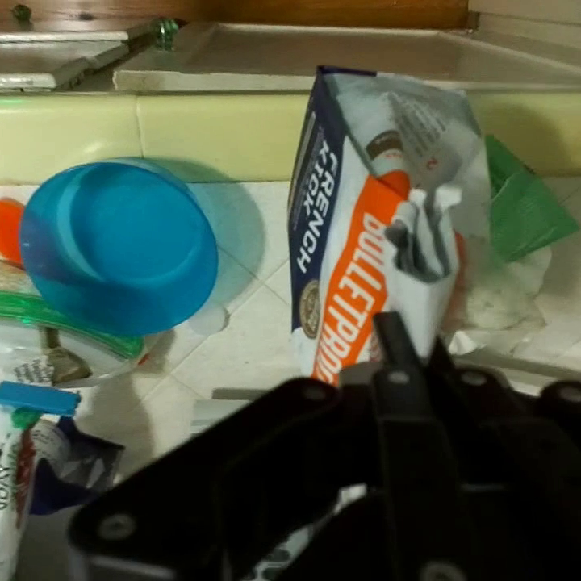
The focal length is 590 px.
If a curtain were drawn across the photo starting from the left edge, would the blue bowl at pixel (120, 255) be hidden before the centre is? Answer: Yes
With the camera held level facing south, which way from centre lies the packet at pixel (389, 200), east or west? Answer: West
